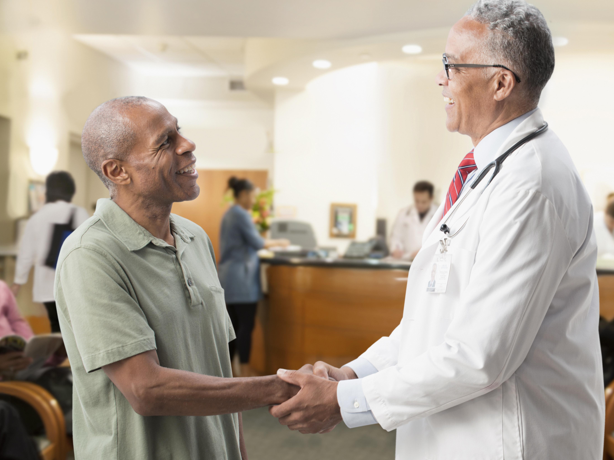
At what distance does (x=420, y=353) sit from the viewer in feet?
3.99

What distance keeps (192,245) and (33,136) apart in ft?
14.6

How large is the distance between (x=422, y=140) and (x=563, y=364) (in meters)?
7.15

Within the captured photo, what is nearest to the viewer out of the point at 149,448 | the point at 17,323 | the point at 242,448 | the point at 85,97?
the point at 149,448

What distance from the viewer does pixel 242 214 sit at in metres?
5.20

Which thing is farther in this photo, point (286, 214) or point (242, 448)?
point (286, 214)

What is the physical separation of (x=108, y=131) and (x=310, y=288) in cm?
359

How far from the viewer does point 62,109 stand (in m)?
5.69

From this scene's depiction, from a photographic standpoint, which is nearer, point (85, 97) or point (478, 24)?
point (478, 24)

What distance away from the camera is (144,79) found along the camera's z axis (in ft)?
31.3

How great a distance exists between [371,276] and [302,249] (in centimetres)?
192

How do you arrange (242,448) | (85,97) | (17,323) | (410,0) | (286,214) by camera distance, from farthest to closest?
(286,214) > (85,97) > (410,0) > (17,323) > (242,448)

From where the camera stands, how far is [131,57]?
27.7 ft

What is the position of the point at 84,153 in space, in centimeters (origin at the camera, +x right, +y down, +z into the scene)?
(-55, -19, 135)

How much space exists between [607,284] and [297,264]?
8.13ft

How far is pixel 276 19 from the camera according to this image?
473cm

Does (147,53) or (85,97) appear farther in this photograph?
(147,53)

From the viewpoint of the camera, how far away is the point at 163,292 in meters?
1.22

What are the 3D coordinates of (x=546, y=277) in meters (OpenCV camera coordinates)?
(0.46, 0.09, 1.06)

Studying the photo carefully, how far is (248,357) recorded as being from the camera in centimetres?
513

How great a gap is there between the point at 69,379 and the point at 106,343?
1.99 meters

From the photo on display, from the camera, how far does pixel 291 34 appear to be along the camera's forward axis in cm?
525

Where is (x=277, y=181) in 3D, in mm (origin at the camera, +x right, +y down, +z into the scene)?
(-421, -703, 7888)
